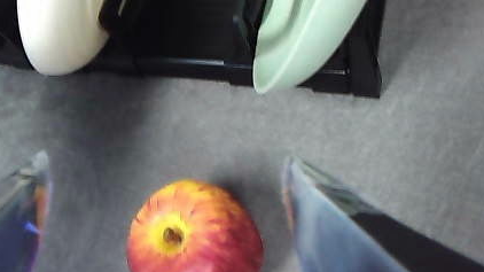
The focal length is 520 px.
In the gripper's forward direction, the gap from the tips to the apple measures 106mm.
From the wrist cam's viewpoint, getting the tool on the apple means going down.
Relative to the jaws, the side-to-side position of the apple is 14mm to the right.
